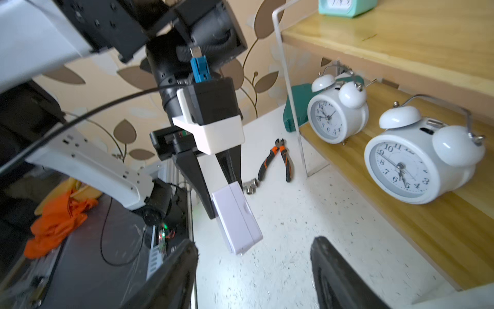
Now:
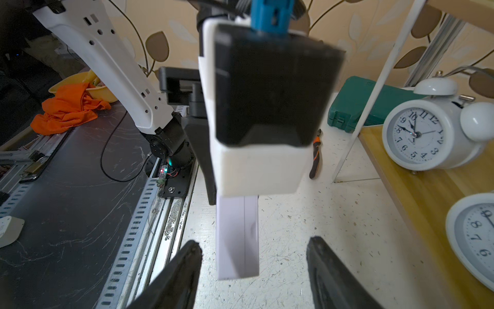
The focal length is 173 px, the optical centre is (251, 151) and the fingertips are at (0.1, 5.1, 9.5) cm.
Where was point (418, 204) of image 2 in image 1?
[352, 165]
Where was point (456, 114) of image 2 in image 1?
[337, 96]
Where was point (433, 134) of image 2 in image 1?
[336, 113]
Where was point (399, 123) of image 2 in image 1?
[317, 114]
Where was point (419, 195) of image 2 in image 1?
[351, 158]
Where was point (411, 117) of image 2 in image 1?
[320, 107]
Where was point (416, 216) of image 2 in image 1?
[353, 175]
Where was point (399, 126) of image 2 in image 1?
[318, 116]
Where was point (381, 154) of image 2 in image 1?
[318, 140]
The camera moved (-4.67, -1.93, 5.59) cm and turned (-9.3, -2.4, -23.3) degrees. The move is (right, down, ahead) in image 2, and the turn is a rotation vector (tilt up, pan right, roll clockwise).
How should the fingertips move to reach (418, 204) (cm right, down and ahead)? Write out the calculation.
Match in image 1: (352, 165)
Lens distortion: small
Corrected for the turn = (352, 165) rotated by (9.3, 2.4, 23.3) degrees = (351, 178)
Shift in x = 351 - 418 = -67 px
Pixels from centre = 351 - 251 = 100 px
Depth = (focal length * move right - pixels from centre * move ahead) / shift = (173 * (-4.67) - 100 * 5.59) / (-67) = (-807.91 - 559) / (-67) = -1366.91 / (-67) = 20.4 cm
Right of the camera ~ 19.7 cm
Down from the camera ~ 5.9 cm
From the fingertips = (right, down, depth) - fingertips = (19.7, 5.9, 20.4) - (0.1, 5.1, 9.5) = (19.6, 0.8, 10.9) cm
Between the fingers? no
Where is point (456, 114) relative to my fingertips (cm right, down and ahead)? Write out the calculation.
Match in image 1: (337, 96)
Lens distortion: small
Corrected for the turn = (337, 96) rotated by (9.3, 2.4, 23.3) degrees = (373, 106)
Shift in x = 373 - 456 = -83 px
Pixels from centre = 373 - 251 = 122 px
Depth = (focal length * move right - pixels from centre * move ahead) / shift = (173 * (-4.67) - 122 * 5.59) / (-83) = (-807.91 - 681.98) / (-83) = -1489.89 / (-83) = 18.0 cm
Right of the camera ~ 21.4 cm
Down from the camera ~ -3.6 cm
From the fingertips = (right, down, depth) - fingertips = (21.4, -3.6, 18.0) - (0.1, 5.1, 9.5) = (21.3, -8.7, 8.5) cm
Between the fingers? no
